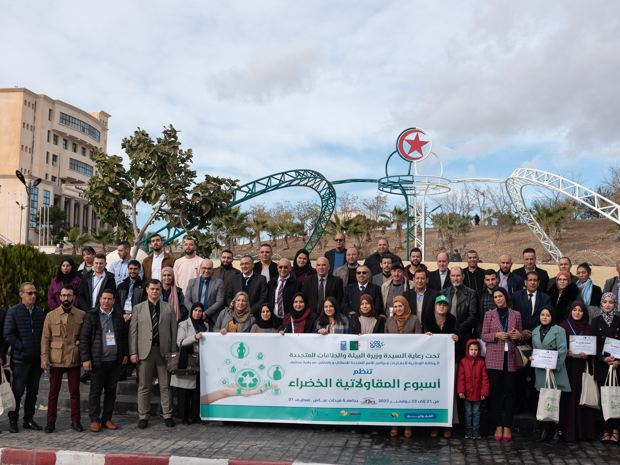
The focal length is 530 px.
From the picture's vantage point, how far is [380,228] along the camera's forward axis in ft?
199

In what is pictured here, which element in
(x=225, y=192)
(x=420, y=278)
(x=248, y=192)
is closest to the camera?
(x=420, y=278)

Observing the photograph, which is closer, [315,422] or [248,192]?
[315,422]

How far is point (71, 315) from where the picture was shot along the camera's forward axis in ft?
23.5

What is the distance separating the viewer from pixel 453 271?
7.16 metres

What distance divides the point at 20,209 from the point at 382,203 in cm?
4009

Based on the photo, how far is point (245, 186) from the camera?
2356 centimetres

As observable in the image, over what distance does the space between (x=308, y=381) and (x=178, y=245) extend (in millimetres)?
27903

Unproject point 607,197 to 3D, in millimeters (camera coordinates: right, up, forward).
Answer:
(34818, 4147, 59928)

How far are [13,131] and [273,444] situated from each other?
241 feet

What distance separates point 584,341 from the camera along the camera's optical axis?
20.7 ft

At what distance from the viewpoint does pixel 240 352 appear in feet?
23.5

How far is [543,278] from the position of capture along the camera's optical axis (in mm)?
7901

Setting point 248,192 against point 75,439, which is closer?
point 75,439

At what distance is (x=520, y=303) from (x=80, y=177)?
81412 millimetres

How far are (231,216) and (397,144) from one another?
30.2 feet

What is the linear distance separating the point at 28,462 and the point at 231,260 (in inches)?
153

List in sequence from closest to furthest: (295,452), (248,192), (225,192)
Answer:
(295,452) → (225,192) → (248,192)

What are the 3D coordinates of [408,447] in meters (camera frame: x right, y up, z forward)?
(1.18, -2.58, 6.27)

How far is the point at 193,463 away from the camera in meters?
5.80

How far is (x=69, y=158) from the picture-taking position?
77.6m

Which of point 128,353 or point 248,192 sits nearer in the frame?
point 128,353

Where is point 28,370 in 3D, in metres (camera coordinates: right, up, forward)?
(-3.72, -1.83, 7.16)
